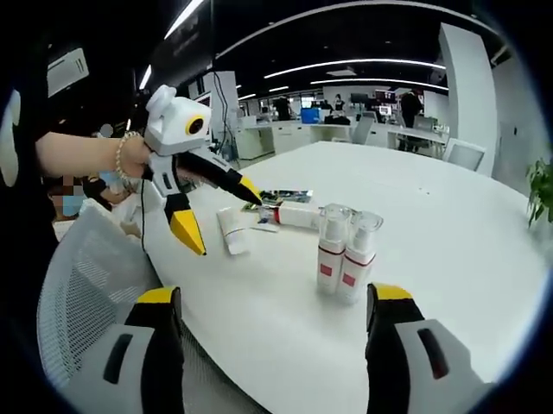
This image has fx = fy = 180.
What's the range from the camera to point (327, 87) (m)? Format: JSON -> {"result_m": 5.053}
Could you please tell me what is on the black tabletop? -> The tabletop is actually white.
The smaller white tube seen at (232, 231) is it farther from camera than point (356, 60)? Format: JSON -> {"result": false}
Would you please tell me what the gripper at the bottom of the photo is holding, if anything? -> The gripper at the bottom is open and isn't holding anything.
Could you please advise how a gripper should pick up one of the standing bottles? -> Gently, around its body, keeping it upright.
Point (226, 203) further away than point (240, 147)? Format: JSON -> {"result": false}
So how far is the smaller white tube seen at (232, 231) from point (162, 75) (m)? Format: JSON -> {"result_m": 0.922}
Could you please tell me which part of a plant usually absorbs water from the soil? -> The roots.
